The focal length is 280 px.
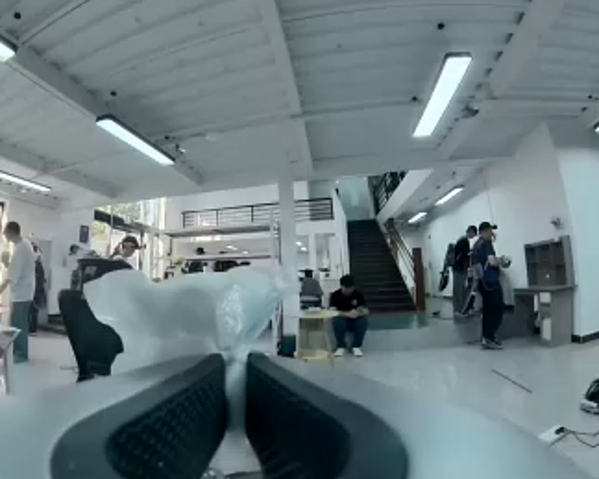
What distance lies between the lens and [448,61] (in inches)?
66.47

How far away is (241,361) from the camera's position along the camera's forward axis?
0.103 m

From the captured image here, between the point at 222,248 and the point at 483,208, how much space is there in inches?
169.87

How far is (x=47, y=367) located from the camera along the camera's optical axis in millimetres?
2232

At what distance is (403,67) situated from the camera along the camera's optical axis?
2.277m

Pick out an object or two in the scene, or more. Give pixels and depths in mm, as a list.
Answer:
- wad (180,306): 110 mm

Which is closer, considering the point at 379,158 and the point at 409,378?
the point at 409,378

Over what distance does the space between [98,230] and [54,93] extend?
3022 mm

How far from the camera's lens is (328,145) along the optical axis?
372.2 centimetres

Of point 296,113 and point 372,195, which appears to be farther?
point 372,195

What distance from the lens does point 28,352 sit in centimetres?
246.7

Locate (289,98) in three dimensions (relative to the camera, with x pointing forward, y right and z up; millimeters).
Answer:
(2404, -61, 1294)

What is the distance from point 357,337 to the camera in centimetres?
370.0

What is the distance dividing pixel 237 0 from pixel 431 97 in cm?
166.7

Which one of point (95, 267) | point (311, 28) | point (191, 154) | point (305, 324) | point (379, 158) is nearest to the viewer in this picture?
point (95, 267)

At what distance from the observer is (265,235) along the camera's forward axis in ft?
13.270

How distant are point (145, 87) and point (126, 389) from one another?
2.875 m

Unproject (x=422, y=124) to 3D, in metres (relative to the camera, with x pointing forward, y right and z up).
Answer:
(2.534, 1.212, 1.073)
